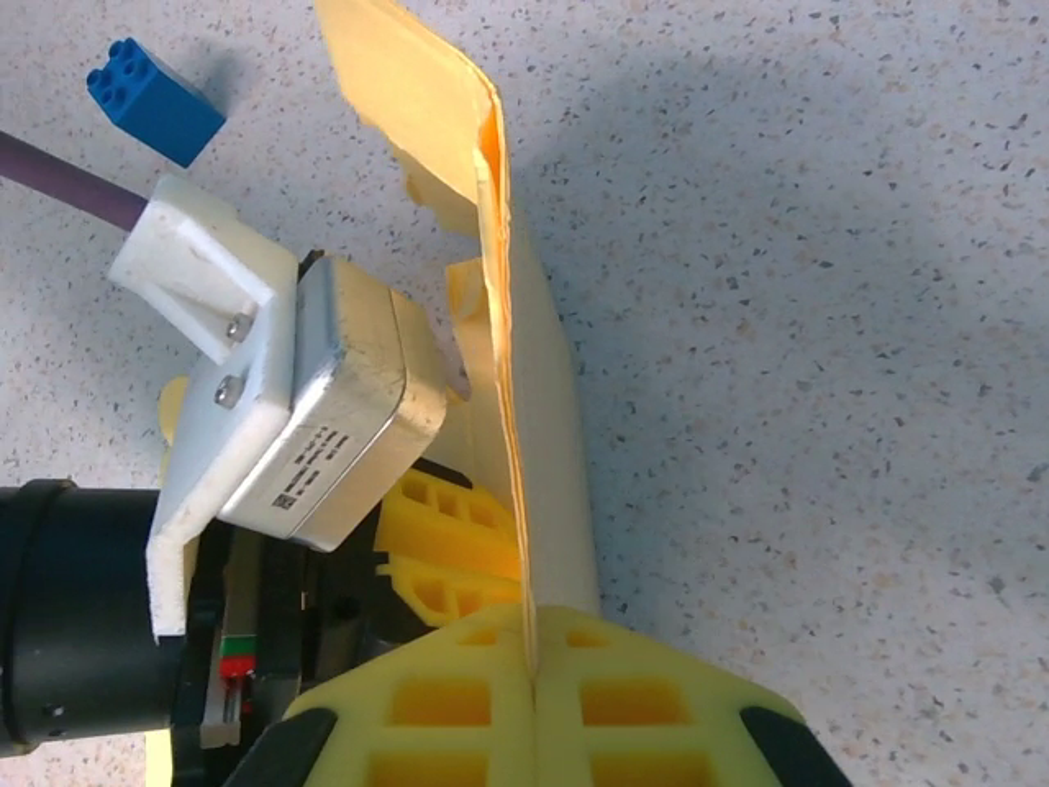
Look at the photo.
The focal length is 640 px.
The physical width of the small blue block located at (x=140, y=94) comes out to 3.4 cm.
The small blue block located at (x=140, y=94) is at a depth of 27.6 cm.
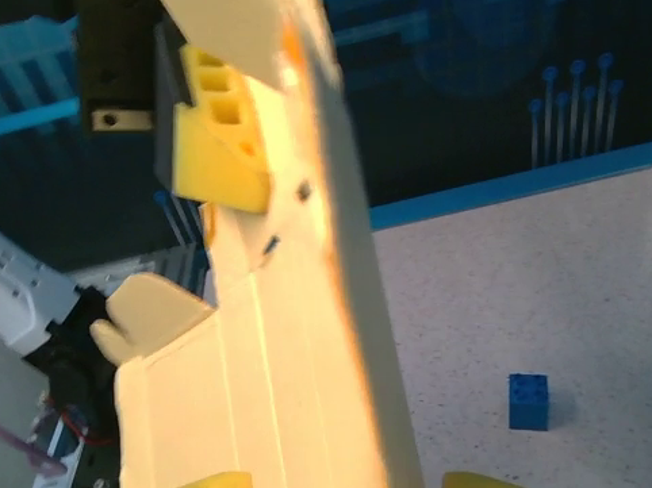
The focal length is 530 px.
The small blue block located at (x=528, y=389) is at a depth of 44.4 cm.
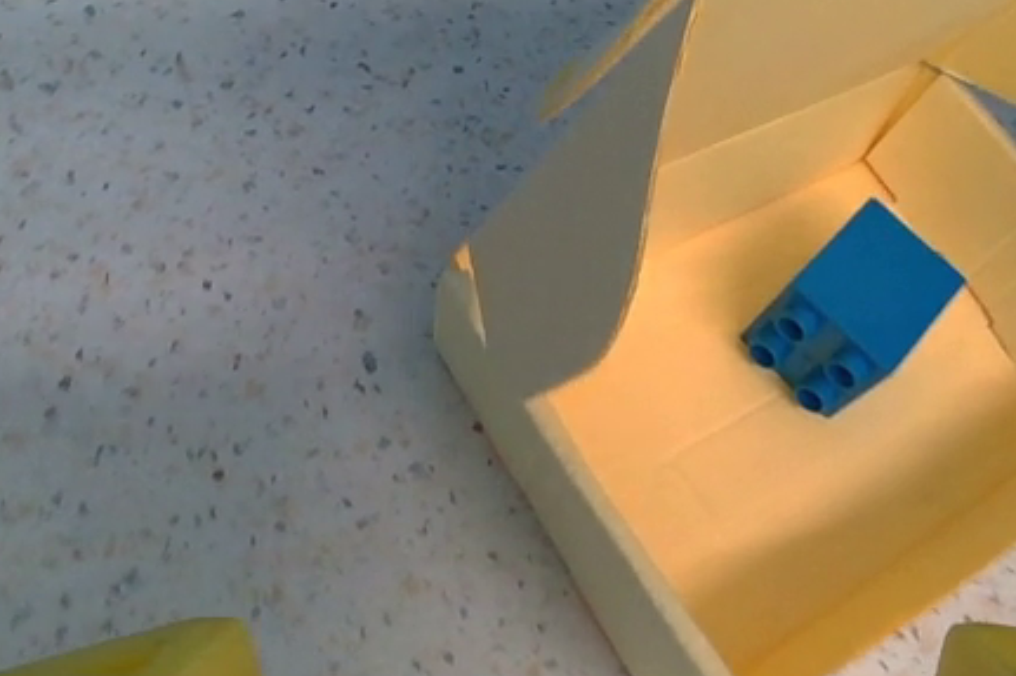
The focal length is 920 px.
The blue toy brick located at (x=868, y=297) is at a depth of 21.7 cm.
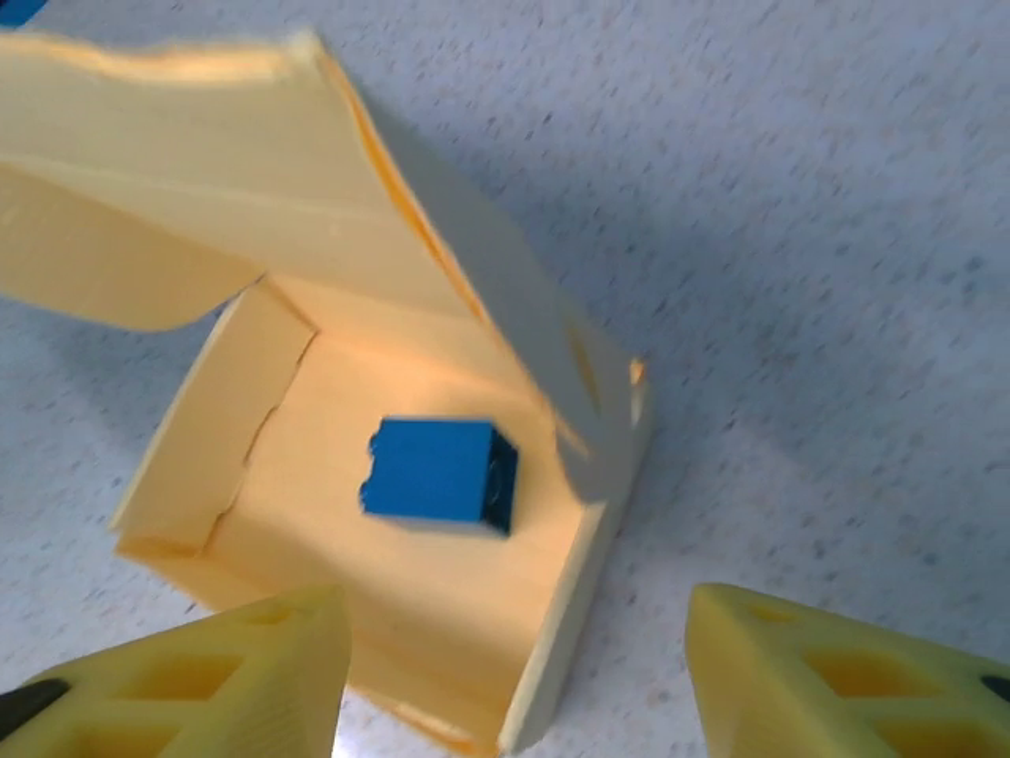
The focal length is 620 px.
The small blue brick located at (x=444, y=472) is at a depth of 18.6 cm.
